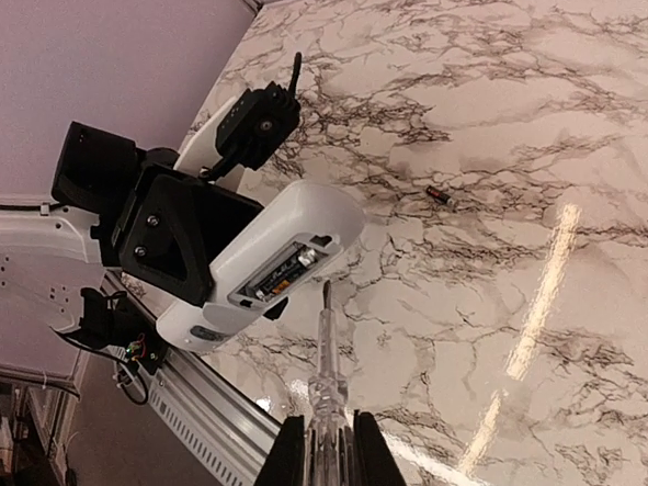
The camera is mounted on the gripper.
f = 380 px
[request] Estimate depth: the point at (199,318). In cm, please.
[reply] About 19.1 cm from the camera.
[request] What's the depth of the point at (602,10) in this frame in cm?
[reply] Approximately 33.9 cm.
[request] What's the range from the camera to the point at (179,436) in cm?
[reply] 48.8 cm, roughly.
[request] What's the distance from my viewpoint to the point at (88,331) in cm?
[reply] I'd say 48.7 cm.
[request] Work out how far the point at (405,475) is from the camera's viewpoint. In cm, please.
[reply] Roughly 32.1 cm from the viewpoint.
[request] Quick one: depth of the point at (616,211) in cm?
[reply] Close to 29.0 cm.
